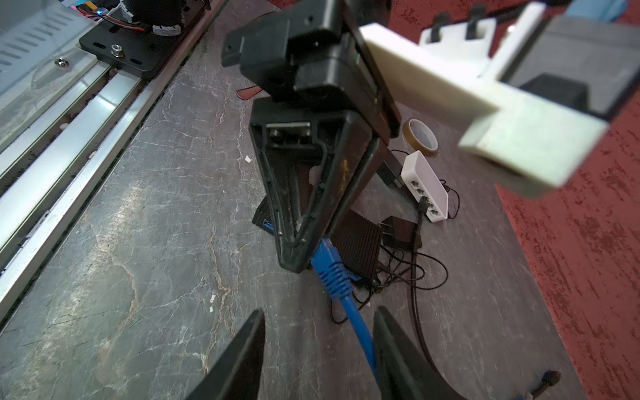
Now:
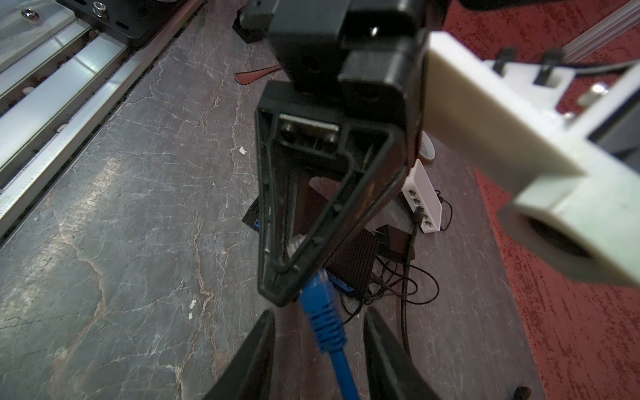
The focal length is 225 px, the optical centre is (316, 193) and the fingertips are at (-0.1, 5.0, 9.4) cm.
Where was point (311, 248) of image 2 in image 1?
[311, 222]
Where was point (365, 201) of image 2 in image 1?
[344, 175]
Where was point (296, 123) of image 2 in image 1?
[280, 128]
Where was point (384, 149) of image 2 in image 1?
[344, 130]
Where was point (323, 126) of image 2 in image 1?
[298, 125]
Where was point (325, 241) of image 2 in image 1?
[319, 214]
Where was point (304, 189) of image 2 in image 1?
[305, 180]
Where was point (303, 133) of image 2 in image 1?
[288, 134]
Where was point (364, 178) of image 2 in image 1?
[336, 157]
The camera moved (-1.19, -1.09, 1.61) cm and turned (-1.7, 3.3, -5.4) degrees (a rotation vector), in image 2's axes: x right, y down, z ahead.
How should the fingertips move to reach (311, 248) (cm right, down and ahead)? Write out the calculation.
In image 1: (311, 222)
Lens distortion: small
With the camera's turn undone = (311, 222) rotated by (1.7, -3.3, 5.4) degrees = (296, 214)
Disparity in y = 214 - 248 = -34 px
Pixels from centre = 214 - 193 = 21 px
Depth = (focal length * move down - pixels from centre * move ahead) / disparity = (225 * (-1.09) - 21 * 1.61) / (-34) = (-245.25 - 33.81) / (-34) = -279.06 / (-34) = 8.2 cm
Right of the camera = (x - centre x) * depth / focal length = (311 - 316) * 8.2 / 225 = -0.2 cm
Down from the camera = (y - centre y) * depth / focal length = (248 - 193) * 8.2 / 225 = 2.0 cm
From the fingertips = (right, down, depth) - fingertips = (-0.2, 2.0, 8.2) - (-0.1, 5.0, 9.4) = (-0.1, -3.0, -1.2) cm
Between the fingers? no
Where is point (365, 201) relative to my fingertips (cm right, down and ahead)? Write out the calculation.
In image 1: (344, 175)
Lens distortion: small
With the camera's turn undone = (344, 175) rotated by (1.7, -3.3, 5.4) degrees = (333, 170)
Disparity in x = 333 - 365 = -32 px
Pixels from centre = 333 - 316 = 17 px
Depth = (focal length * move right - pixels from centre * move ahead) / disparity = (225 * (-1.19) - 17 * 1.61) / (-32) = (-267.75 - 27.37) / (-32) = -295.12 / (-32) = 9.2 cm
Right of the camera = (x - centre x) * depth / focal length = (365 - 316) * 9.2 / 225 = 2.0 cm
Down from the camera = (y - centre y) * depth / focal length = (201 - 193) * 9.2 / 225 = 0.3 cm
From the fingertips = (right, down, depth) - fingertips = (2.0, 0.3, 9.2) - (-0.1, 5.0, 9.4) = (2.1, -4.7, -0.2) cm
Between the fingers? no
